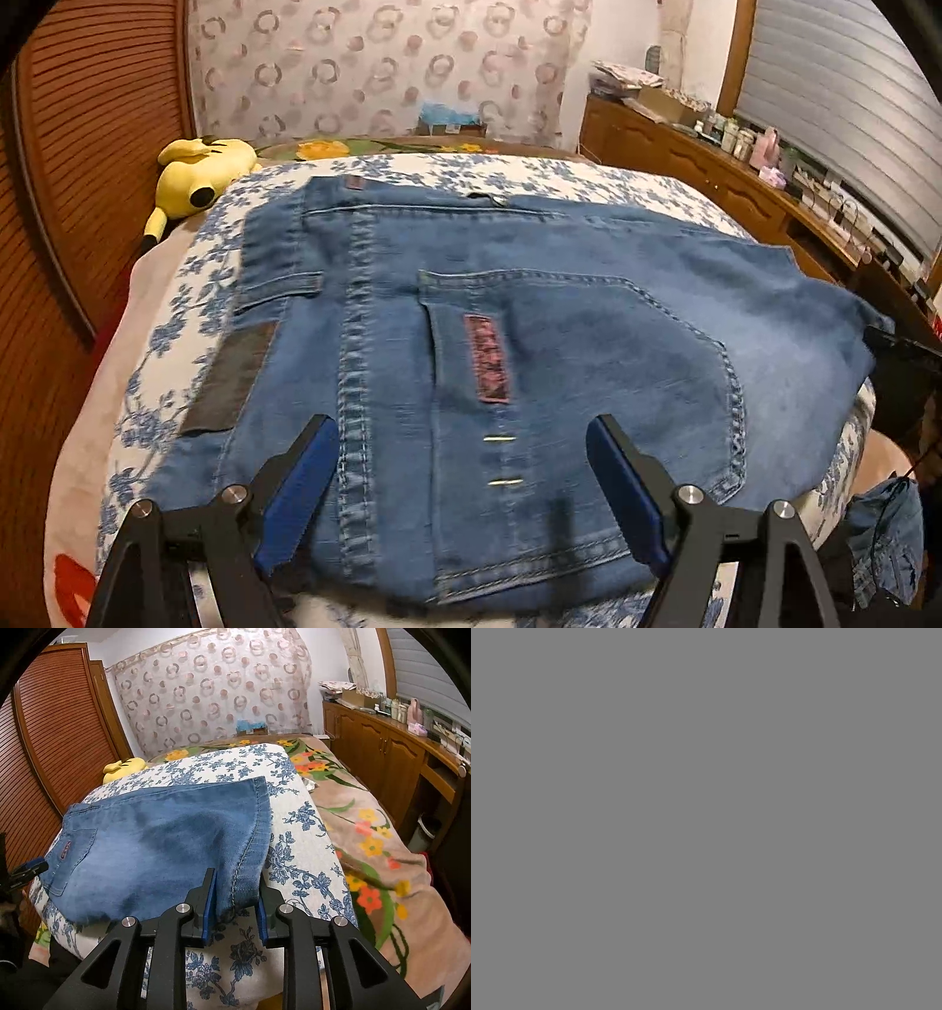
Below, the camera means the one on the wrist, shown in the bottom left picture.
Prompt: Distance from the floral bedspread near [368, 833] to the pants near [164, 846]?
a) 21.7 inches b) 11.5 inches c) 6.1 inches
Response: a)

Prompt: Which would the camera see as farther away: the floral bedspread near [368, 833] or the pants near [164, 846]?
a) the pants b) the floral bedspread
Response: b)

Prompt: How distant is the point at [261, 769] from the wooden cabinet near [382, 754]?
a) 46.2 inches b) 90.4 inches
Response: a)

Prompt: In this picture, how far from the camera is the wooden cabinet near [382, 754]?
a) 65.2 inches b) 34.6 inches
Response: b)

